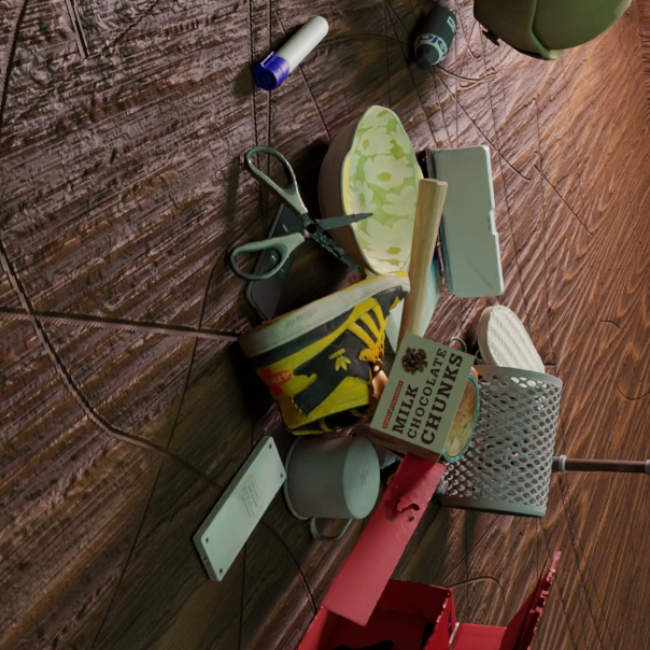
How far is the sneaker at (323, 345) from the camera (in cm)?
96.4
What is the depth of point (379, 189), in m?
1.06
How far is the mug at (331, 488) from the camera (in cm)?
98.8
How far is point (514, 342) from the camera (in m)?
1.52
